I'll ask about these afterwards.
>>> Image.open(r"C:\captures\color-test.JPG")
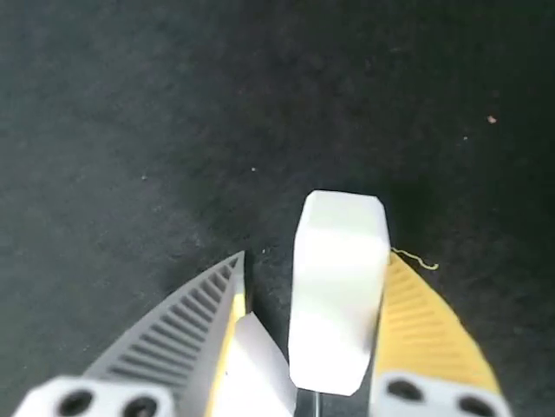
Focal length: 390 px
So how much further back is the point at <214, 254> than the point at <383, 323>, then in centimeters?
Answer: 6.0 cm
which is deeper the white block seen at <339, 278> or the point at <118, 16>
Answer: The point at <118, 16>
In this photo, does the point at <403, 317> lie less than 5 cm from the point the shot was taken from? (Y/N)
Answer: N
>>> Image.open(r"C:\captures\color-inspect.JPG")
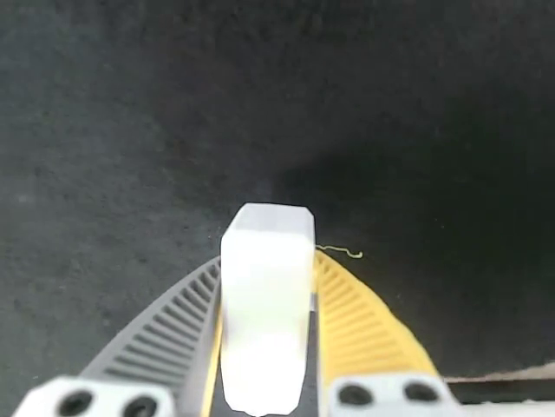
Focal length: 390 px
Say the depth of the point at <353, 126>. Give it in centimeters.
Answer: 13.7 cm
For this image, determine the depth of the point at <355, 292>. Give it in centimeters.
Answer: 10.9 cm
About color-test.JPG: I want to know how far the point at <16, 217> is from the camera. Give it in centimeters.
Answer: 17.4 cm
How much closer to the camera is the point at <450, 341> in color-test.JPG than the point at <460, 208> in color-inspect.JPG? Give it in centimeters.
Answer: 4.9 cm
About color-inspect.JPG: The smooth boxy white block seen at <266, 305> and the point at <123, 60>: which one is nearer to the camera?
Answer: The smooth boxy white block seen at <266, 305>
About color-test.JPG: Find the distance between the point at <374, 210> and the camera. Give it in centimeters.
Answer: 11.9 cm
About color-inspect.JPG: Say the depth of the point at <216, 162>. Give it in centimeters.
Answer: 14.8 cm
